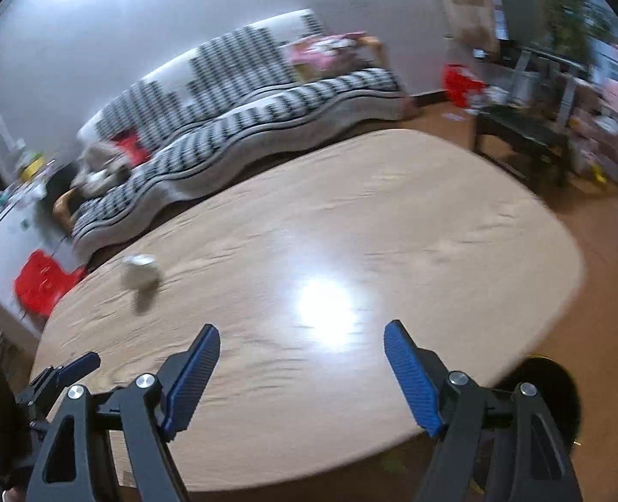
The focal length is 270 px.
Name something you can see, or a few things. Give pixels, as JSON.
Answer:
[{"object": "dark low table", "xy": [521, 137]}, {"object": "dark round bin", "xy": [556, 391]}]

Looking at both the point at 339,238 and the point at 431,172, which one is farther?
the point at 431,172

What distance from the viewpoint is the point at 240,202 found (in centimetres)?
49.1

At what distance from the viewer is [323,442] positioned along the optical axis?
17.7cm

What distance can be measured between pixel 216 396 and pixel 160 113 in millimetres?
1467

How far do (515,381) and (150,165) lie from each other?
48.15 inches

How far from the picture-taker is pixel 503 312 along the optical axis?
0.656 feet

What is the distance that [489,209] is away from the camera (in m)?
0.292

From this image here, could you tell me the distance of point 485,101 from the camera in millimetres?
1504

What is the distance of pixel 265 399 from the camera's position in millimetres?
219

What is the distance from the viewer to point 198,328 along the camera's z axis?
304mm

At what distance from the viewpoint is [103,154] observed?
988mm

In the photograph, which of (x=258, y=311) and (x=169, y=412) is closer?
(x=169, y=412)

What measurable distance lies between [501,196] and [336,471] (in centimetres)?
38.7

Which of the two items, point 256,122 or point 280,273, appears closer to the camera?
point 280,273

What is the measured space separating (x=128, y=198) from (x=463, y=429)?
115.1 centimetres

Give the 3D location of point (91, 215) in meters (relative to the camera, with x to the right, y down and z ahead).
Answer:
(-0.973, -0.170, 0.881)

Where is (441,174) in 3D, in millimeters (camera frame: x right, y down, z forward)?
(211, -123, 371)
